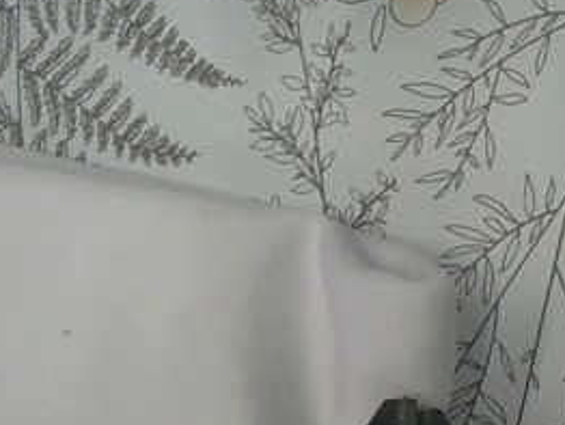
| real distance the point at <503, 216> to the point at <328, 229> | 3.6 cm |
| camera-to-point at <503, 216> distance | 16.6 cm |
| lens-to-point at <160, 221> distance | 18.5 cm |
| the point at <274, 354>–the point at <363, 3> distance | 7.3 cm |
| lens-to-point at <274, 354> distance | 17.5 cm |
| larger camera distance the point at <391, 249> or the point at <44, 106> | The point at <44, 106> |
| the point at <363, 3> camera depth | 17.5 cm |
